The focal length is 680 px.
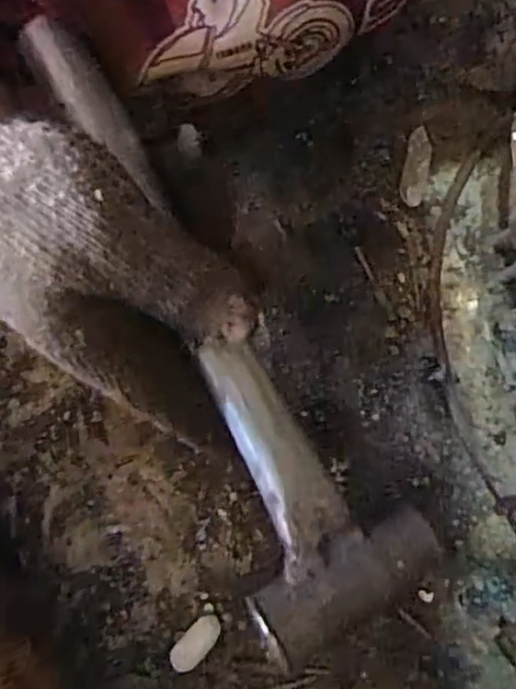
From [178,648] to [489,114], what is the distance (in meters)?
0.282

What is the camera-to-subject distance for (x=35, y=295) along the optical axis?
209 mm

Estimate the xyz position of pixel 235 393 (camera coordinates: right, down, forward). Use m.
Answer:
(-0.008, 0.017, 0.241)

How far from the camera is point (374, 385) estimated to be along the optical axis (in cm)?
30.6

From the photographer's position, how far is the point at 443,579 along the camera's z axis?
0.290 metres

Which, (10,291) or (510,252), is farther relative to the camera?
(510,252)

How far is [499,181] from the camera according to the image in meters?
0.322

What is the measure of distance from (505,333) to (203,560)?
16.8cm

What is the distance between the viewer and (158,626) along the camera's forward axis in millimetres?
285

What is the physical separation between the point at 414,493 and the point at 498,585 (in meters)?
0.051

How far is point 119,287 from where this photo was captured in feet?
0.695

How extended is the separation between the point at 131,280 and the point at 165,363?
38 mm

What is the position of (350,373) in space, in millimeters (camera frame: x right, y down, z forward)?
(42, 13, 309)

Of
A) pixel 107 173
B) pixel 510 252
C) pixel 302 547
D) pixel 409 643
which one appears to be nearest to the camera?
pixel 107 173

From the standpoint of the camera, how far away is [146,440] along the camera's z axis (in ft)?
0.985

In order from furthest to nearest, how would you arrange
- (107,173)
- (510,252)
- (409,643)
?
(510,252)
(409,643)
(107,173)

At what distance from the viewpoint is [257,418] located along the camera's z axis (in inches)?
9.43

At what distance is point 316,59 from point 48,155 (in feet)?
0.415

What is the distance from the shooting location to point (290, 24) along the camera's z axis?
0.252 metres

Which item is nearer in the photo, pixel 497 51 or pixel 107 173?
pixel 107 173

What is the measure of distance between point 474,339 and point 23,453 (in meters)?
0.208

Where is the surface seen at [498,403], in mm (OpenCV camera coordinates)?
(108, 26, 305)

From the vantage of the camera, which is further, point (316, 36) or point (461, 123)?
point (461, 123)
